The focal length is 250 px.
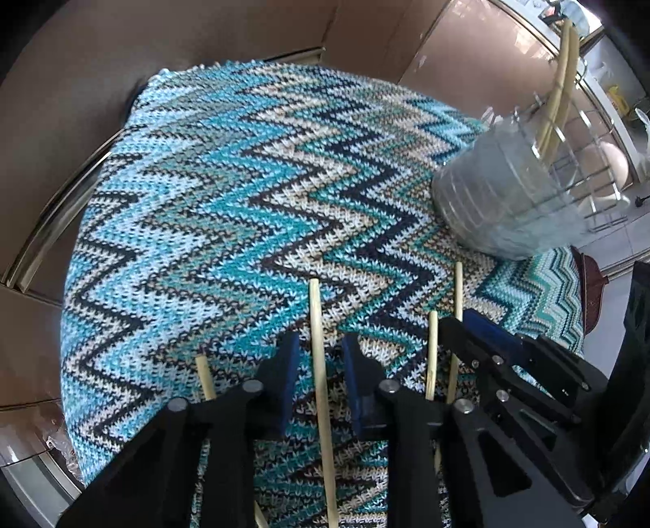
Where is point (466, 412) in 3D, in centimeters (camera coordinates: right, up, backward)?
(4.8, -4.6, -6.4)

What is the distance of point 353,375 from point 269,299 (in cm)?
5.9

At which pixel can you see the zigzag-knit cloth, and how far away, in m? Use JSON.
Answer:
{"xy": [228, 195], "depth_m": 0.136}

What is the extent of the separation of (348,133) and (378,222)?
0.260 feet

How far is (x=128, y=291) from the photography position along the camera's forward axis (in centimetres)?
10.7

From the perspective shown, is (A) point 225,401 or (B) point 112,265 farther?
(B) point 112,265

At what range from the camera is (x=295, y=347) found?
10.7cm

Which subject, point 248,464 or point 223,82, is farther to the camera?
point 223,82

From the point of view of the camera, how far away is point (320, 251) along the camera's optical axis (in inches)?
5.53

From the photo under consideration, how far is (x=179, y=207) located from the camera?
0.414ft

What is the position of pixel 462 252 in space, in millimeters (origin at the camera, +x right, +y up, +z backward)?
(109, 16, -171)

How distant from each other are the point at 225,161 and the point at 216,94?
8.4 centimetres

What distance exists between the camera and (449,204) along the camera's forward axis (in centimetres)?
15.7

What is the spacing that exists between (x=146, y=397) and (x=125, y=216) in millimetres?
107

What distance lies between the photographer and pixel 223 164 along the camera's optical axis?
0.140 meters

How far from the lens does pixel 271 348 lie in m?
0.121

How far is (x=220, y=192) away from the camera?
135 mm

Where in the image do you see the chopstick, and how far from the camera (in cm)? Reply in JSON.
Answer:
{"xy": [321, 366], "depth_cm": 12.2}

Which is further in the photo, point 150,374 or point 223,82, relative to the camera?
point 223,82
